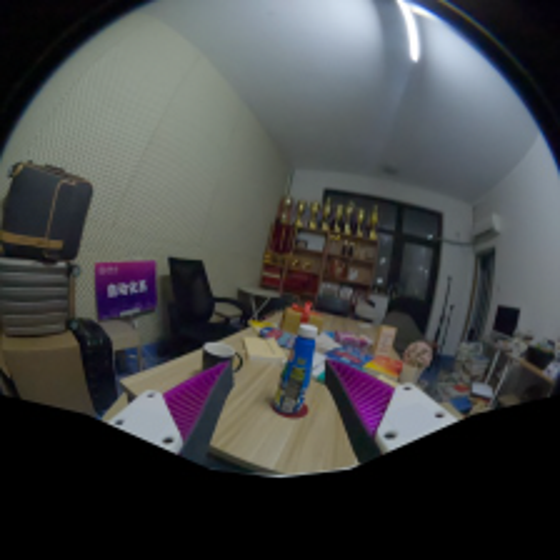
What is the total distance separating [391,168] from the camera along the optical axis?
2856 millimetres

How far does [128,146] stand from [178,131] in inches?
20.57

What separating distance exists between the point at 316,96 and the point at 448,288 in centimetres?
365.8

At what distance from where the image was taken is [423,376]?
2.297 m

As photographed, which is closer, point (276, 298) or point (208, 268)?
point (208, 268)

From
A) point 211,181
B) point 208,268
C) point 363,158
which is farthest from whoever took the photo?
point 363,158

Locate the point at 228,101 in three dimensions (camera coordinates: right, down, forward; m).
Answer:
(-0.577, -1.946, 1.728)

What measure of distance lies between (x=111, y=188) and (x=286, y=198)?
9.975ft

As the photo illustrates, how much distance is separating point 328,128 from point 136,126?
2.262 metres

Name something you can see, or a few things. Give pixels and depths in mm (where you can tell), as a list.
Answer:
- bottle (298, 376)
- table (263, 431): 368 mm

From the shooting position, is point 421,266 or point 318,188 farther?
point 318,188

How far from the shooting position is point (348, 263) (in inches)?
132.99

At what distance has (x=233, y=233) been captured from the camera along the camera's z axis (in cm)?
271.1

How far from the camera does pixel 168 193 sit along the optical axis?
1.587 meters

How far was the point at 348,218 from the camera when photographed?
339.1cm

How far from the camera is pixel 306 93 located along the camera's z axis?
164.4 centimetres

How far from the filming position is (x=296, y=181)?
3.842m

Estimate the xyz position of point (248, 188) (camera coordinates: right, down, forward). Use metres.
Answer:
(-0.435, -1.199, 2.719)
